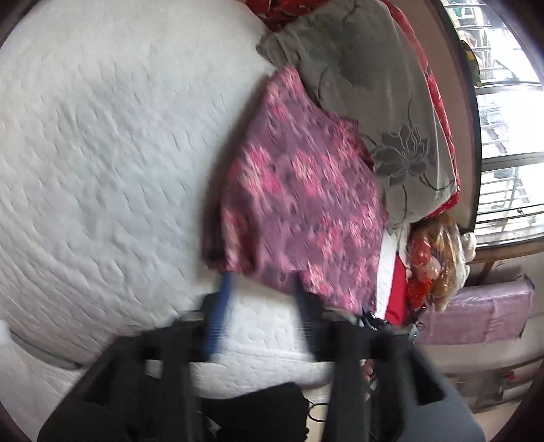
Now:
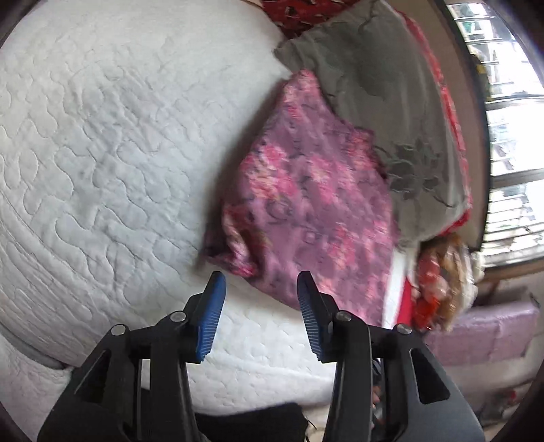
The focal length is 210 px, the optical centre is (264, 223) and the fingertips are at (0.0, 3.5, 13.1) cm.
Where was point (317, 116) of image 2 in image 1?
[301, 111]
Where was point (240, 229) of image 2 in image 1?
[235, 230]
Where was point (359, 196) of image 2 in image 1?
[344, 185]
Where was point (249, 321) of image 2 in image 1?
[245, 307]
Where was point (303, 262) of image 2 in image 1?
[292, 253]
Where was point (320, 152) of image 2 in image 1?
[304, 148]
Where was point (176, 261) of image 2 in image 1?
[178, 262]
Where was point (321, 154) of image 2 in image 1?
[306, 149]
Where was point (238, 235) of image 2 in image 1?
[234, 235]
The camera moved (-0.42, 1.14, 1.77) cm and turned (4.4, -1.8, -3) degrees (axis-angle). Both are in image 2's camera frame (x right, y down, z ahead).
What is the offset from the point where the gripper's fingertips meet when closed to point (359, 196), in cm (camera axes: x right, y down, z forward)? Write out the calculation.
Same point in image 1: (344, 185)
Lens distortion: small
With the camera's turn undone = (344, 185) rotated by (-4.4, 1.8, 3) degrees = (352, 205)
Parallax in y = 205 - 196 = 9 px, too small to triangulate
Estimated depth: about 28.0 cm
Right of the camera: about 13.8 cm
Down from the camera: about -3.9 cm
Offset = (right, down, depth) - fingertips = (13.8, -3.9, 28.0) - (0.0, 3.5, 13.1) = (13.8, -7.4, 14.9) cm
Is that point where the fingertips would close? no
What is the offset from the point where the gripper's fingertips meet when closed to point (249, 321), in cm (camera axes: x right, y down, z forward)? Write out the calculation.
Same point in image 1: (245, 307)
Lens distortion: small
With the camera's turn undone = (245, 307) rotated by (-4.4, 1.8, 3) degrees = (246, 325)
Parallax in y = 325 - 321 = 4 px, too small to triangulate
Estimated depth: about 17.2 cm
Right of the camera: about -1.3 cm
Down from the camera: about 8.7 cm
Offset = (right, down, depth) - fingertips = (-1.3, 8.7, 17.2) - (0.0, 3.5, 13.1) = (-1.3, 5.2, 4.1) cm
Is that point where the fingertips would close? no
